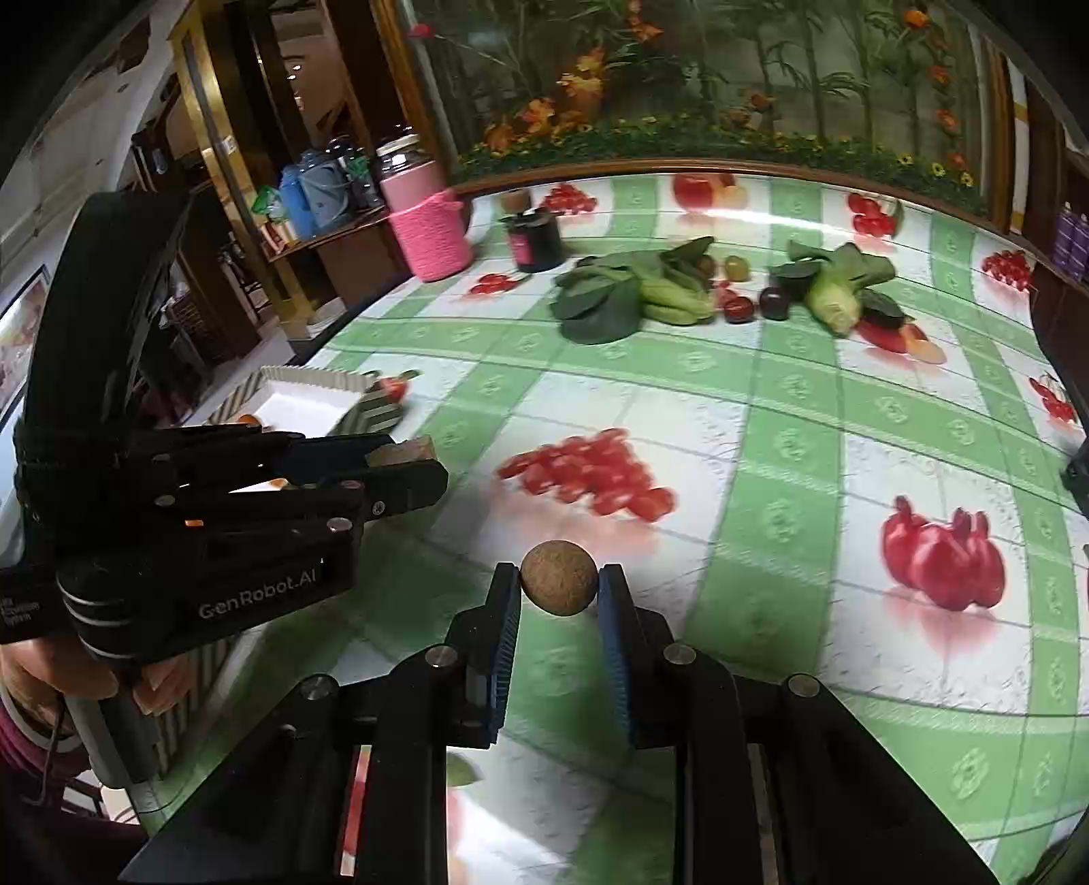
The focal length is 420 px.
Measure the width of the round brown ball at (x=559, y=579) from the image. 2.2 cm
